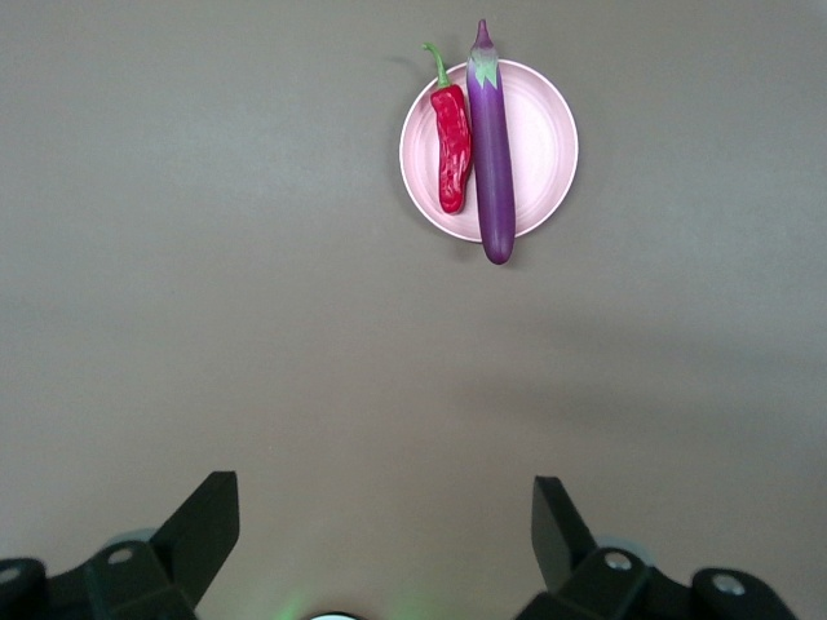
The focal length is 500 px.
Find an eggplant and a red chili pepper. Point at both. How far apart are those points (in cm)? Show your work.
Eggplant: at (492, 154), depth ≈ 52.6 cm
Red chili pepper: at (446, 100), depth ≈ 53.1 cm
Offset in the image plane ≈ 7.7 cm
Depth offset = 53.1 − 52.6 = 0.5 cm
Distance = √(offset in the image plane² + depth offset²) = √(7.7² + 0.5²) = 7.7 cm
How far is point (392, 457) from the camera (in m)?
0.647
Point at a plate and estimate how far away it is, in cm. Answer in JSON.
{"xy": [538, 115], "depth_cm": 56.5}
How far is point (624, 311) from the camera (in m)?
0.607
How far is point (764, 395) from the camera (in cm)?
61.7
